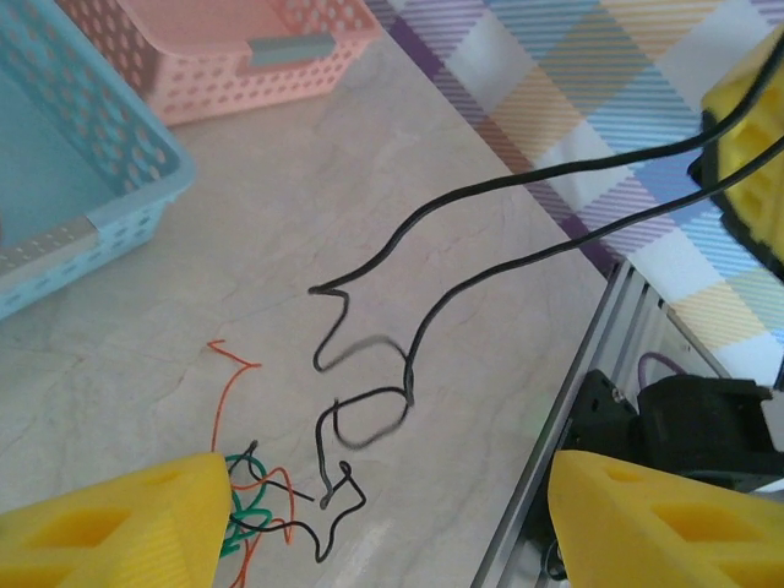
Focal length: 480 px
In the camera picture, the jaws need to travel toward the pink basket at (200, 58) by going up.
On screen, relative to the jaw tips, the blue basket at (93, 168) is higher.
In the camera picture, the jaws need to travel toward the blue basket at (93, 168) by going up.
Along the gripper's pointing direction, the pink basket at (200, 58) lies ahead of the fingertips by 25.9 cm.
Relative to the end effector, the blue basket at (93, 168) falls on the left.
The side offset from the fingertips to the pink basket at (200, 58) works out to 11.4 cm left.
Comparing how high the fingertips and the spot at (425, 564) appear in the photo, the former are higher.
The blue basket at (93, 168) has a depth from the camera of 30.8 cm.
